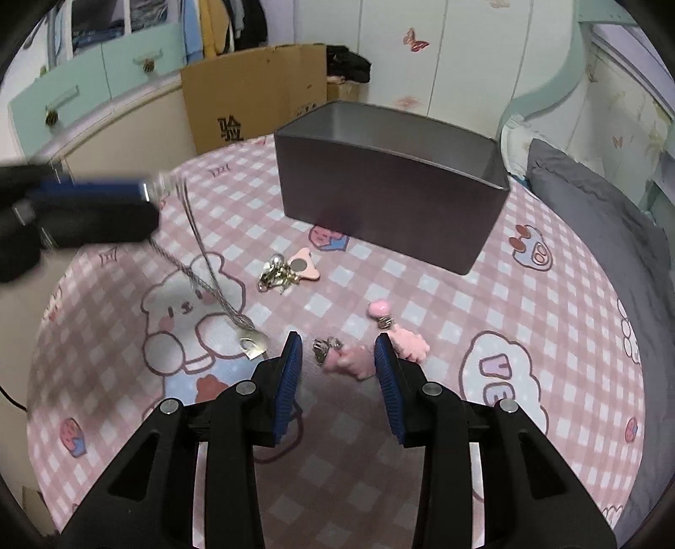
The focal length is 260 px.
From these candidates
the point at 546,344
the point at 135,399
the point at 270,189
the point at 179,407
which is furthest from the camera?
the point at 270,189

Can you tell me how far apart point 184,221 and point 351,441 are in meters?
0.197

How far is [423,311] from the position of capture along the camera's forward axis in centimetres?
13.9

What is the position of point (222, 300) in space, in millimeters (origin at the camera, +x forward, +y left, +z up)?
(138, 64, -14)

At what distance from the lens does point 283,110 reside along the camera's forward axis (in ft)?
2.102

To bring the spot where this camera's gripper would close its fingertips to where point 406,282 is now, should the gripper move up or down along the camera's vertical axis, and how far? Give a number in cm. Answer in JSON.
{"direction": "up", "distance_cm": 3.2}

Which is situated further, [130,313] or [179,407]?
[130,313]

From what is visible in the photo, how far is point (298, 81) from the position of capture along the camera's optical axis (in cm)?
63.5

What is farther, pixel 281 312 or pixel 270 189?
pixel 270 189

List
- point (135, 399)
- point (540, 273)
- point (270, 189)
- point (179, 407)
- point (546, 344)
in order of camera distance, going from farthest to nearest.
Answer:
point (270, 189) → point (540, 273) → point (546, 344) → point (135, 399) → point (179, 407)

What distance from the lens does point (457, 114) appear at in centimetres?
101.6

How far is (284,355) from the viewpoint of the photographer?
0.313 ft

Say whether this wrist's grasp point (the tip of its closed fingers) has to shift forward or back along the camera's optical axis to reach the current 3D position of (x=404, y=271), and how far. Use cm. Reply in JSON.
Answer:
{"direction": "forward", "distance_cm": 2.8}

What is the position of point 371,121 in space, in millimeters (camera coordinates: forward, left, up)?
(192, -29, 130)

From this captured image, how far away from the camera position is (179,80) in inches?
26.05

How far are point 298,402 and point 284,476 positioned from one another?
0.037 meters

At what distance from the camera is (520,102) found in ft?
2.605

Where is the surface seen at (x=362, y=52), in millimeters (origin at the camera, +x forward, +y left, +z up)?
(924, -127, 1090)

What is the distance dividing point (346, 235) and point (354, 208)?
25 mm

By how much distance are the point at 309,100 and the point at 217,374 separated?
0.885 meters

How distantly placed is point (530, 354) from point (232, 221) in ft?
0.732

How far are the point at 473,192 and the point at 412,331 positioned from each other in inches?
3.12

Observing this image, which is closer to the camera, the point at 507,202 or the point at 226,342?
the point at 226,342

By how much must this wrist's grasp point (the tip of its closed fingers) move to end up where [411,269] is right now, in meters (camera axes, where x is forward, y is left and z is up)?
(0.029, -0.046, 0.040)

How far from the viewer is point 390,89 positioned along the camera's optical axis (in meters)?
1.044

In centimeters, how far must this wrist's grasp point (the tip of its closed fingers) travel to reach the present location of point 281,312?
3.6

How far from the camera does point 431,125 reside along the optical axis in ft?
0.565
